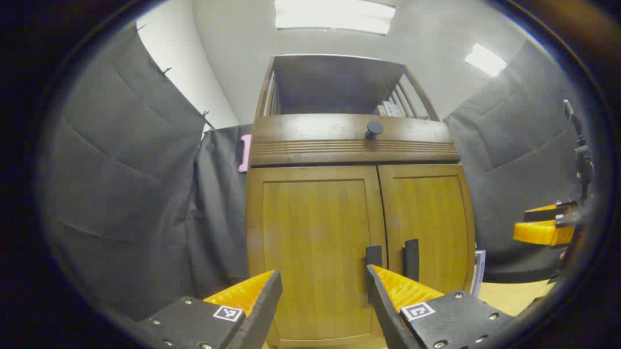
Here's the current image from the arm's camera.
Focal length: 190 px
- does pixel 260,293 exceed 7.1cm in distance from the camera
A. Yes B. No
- A
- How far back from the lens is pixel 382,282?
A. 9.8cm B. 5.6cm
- A
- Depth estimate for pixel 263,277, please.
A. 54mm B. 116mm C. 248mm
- B
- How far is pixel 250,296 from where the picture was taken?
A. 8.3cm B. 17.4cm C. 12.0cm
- A
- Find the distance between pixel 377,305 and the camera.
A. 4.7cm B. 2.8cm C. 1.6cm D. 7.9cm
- D
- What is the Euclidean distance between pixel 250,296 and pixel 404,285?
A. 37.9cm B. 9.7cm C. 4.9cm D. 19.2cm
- B
